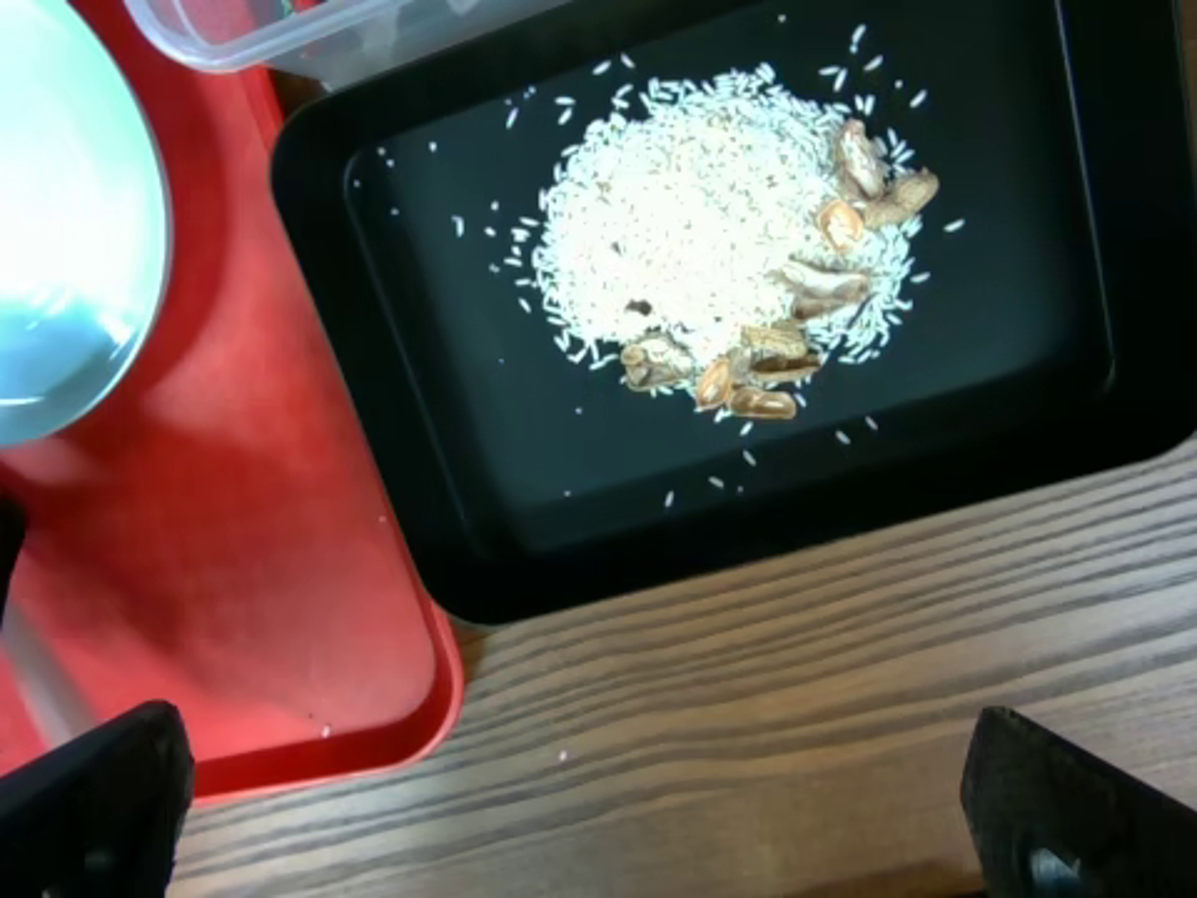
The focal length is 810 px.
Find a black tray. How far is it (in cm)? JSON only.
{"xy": [1041, 382], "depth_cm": 28.8}
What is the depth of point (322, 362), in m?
0.311
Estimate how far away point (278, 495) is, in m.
0.327
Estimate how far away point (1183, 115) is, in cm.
22.8
